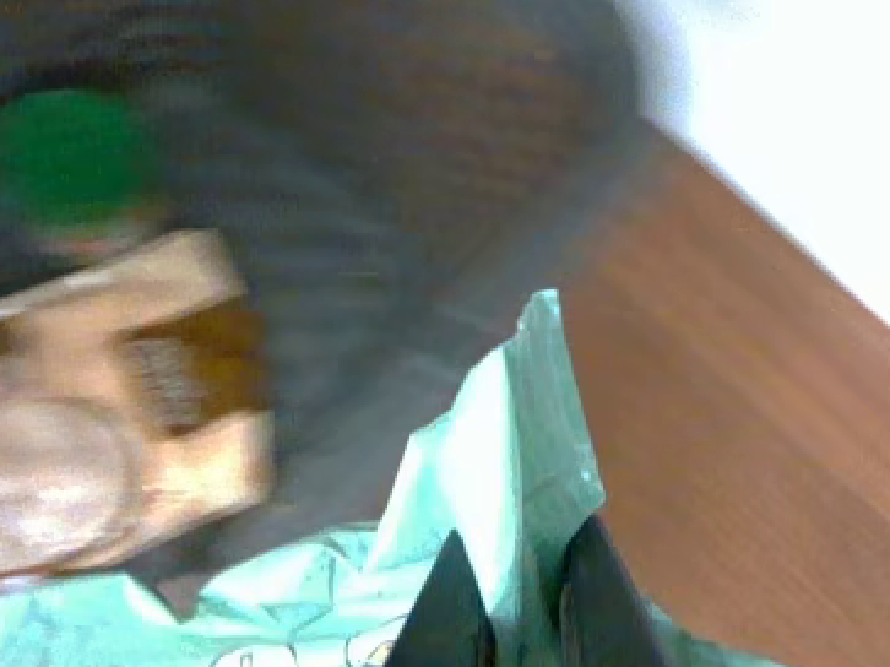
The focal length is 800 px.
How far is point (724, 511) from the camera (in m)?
0.569
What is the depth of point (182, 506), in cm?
41.6
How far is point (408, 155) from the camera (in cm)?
44.2
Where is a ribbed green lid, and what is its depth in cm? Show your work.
Pixel: (74, 163)
Edges: (68, 89), (77, 223)
Apparent size = √((77 − 68)² + (223 − 89)²) = 134 px
Physical size ≈ 6.8 cm
Depth = focal length × physical size ÷ apparent size = 800 × 6.8 ÷ 134 = 40.6 cm
